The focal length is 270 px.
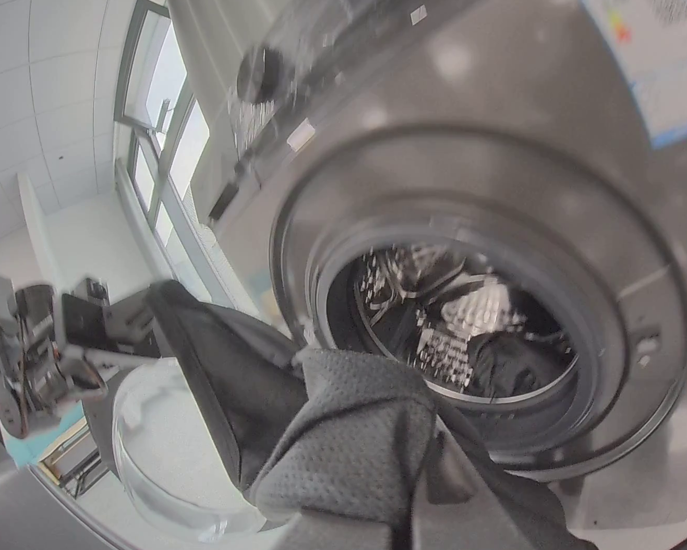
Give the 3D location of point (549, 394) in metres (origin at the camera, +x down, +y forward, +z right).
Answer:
(0.153, 0.255, 0.242)

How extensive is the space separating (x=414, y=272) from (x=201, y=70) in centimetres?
138.2

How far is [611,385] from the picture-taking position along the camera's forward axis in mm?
147

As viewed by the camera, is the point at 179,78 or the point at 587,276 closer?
the point at 587,276

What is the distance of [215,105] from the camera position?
3.575 feet

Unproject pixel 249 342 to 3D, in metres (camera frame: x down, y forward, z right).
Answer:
(0.093, 0.369, -0.131)

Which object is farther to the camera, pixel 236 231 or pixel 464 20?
pixel 236 231

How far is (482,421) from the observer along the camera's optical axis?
31.9 cm

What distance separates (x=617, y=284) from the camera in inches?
4.79

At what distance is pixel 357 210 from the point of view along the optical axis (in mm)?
237

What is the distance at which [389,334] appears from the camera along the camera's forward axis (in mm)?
536

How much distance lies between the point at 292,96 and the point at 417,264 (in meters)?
0.464

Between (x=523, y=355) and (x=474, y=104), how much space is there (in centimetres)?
34.5

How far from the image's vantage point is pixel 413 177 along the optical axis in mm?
186

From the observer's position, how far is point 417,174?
0.183 meters

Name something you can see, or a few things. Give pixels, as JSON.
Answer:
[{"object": "cloth", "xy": [353, 450]}]

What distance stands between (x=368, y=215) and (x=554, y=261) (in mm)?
153

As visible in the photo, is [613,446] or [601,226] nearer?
[601,226]
